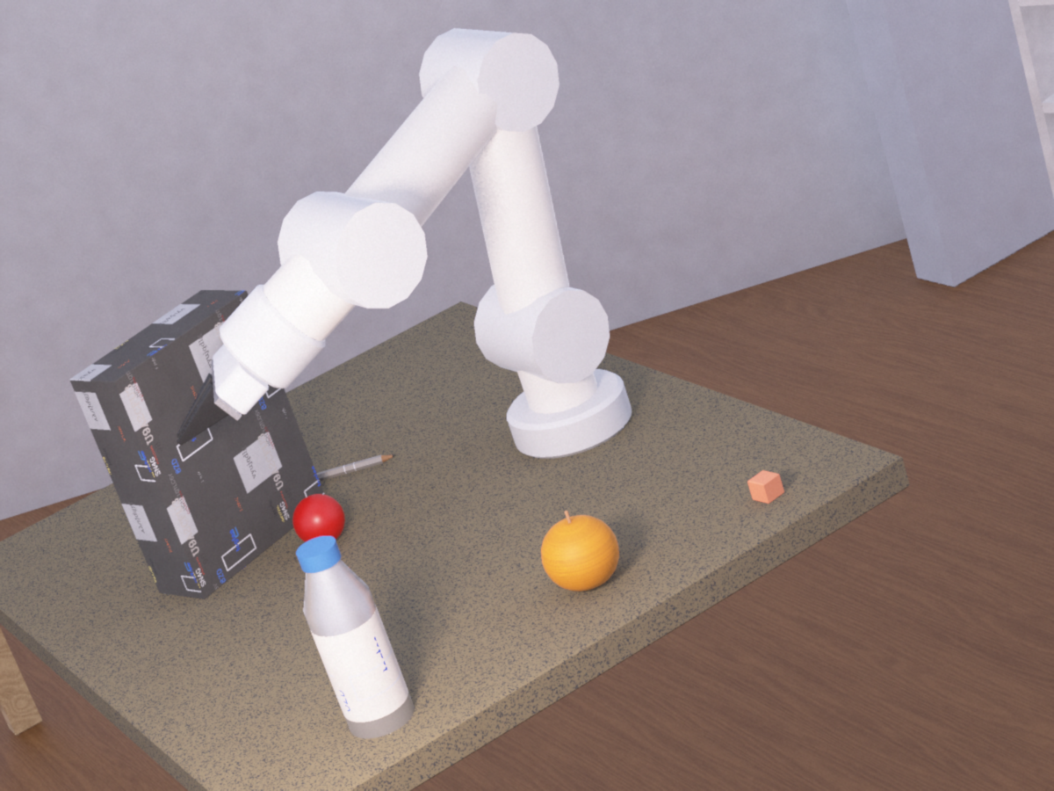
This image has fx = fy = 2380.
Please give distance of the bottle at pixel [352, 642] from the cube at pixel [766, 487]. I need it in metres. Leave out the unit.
0.37
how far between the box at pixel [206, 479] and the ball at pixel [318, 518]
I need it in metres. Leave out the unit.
0.10
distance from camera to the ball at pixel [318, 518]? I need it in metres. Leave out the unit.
2.05
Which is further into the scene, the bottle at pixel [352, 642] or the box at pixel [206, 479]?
box
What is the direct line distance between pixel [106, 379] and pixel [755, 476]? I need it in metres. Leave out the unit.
0.54
